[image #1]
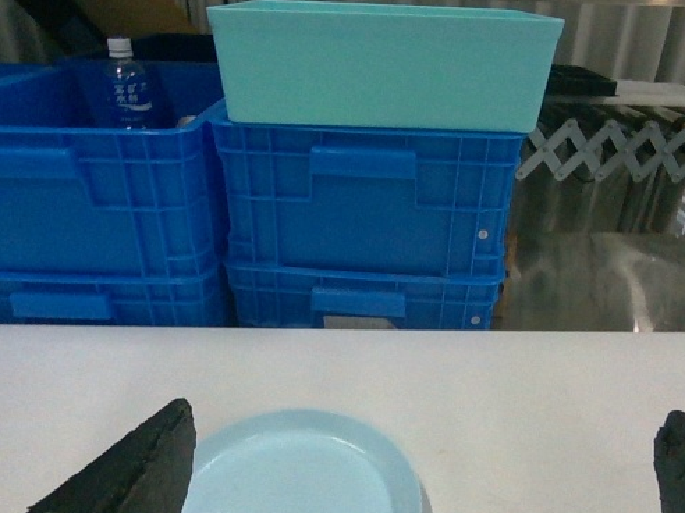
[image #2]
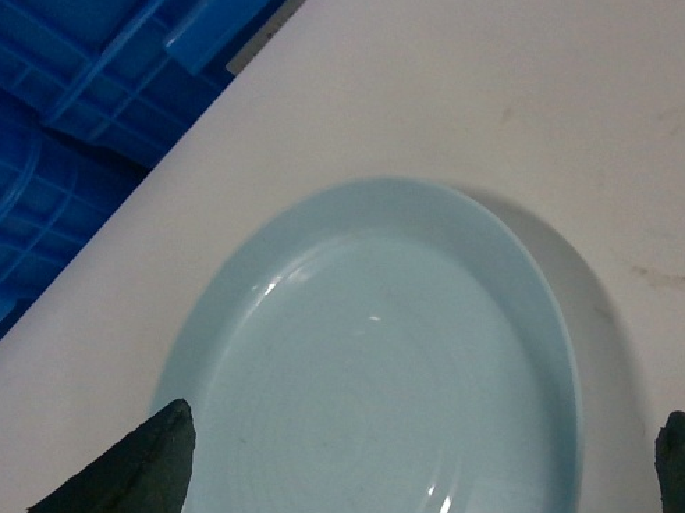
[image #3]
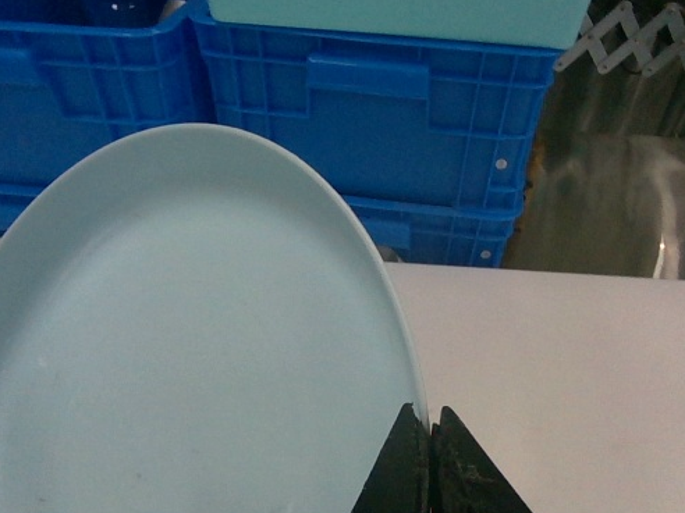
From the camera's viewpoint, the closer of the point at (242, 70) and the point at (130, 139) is the point at (130, 139).
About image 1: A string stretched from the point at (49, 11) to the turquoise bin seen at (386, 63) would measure 114.1 centimetres.
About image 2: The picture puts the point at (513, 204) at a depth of 18.5 centimetres.
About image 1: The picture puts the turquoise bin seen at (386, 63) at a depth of 51.3 centimetres.
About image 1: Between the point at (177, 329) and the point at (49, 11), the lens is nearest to the point at (177, 329).
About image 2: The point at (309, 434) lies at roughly 20.1 centimetres from the camera.
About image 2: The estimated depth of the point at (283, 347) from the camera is 22.8 centimetres.
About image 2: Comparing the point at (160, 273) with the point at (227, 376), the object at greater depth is the point at (160, 273).
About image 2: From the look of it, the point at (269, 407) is 22.0 centimetres from the camera.
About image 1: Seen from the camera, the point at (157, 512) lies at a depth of 8.5 centimetres.
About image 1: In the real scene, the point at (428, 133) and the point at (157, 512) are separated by 49.1 centimetres, point to point.
